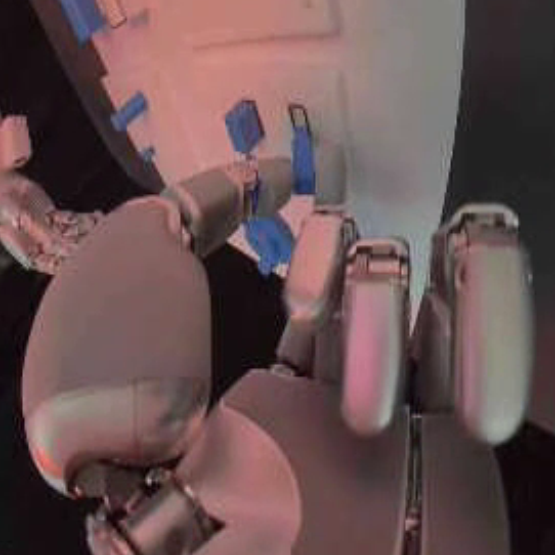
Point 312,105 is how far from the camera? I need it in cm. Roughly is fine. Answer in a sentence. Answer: Point 312,105 is at a depth of 13 cm.
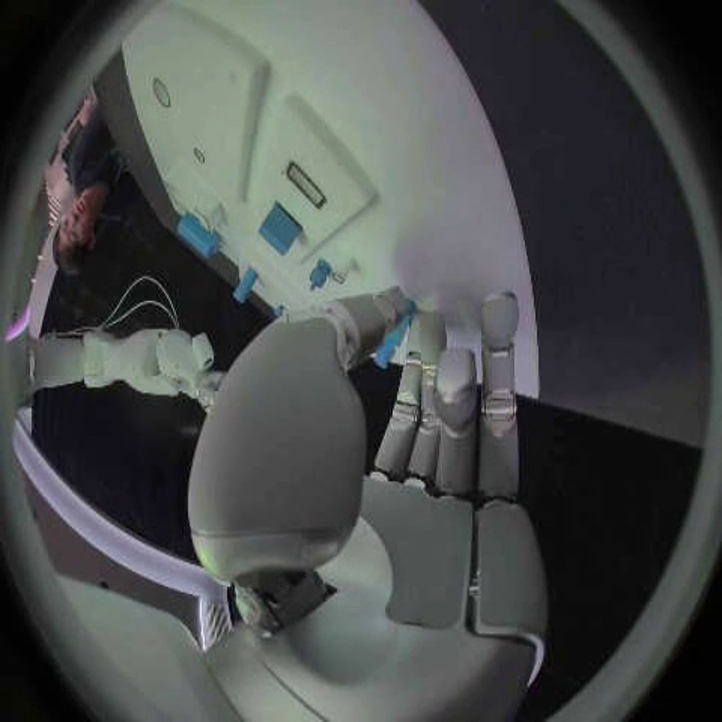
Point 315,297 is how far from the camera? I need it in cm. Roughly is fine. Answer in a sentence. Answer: Point 315,297 is at a depth of 23 cm.
